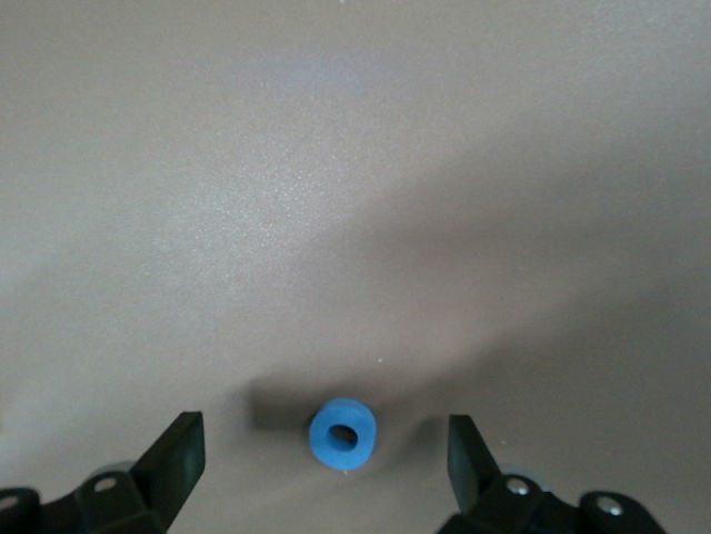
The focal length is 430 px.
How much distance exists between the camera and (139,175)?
0.165 metres

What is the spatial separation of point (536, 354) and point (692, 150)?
8.4 cm

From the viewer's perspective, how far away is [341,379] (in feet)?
0.537

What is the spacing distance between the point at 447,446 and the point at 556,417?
41 mm

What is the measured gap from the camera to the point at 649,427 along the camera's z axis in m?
0.150

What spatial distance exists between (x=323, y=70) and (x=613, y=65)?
96 millimetres

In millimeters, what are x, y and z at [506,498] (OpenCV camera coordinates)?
(35, 54, 101)

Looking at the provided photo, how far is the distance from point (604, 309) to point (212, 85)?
0.530 feet

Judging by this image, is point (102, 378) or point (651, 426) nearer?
point (651, 426)

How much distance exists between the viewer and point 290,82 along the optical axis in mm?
154

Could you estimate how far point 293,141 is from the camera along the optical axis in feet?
0.511

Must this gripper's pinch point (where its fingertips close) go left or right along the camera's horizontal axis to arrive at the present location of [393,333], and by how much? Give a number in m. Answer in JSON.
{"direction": "right", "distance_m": 0.024}

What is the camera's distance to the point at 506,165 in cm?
14.7

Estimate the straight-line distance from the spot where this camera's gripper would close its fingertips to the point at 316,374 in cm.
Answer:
2.0

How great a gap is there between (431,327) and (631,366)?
7.0 cm

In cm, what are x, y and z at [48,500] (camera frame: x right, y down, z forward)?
(-13.6, 10.2, 18.8)

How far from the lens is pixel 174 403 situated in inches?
6.86

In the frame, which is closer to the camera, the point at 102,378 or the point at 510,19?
the point at 510,19

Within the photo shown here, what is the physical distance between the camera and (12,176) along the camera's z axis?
0.172 metres

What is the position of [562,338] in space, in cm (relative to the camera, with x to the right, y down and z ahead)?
(7.2, 2.5, 15.1)

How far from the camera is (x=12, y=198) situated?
0.570 feet

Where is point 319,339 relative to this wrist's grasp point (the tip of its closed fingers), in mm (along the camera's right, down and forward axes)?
(-4, -33, -1)

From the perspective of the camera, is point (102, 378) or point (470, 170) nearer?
point (470, 170)

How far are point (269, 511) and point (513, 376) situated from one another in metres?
0.112

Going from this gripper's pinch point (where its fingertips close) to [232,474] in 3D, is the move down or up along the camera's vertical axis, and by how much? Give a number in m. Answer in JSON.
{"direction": "down", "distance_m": 0.024}
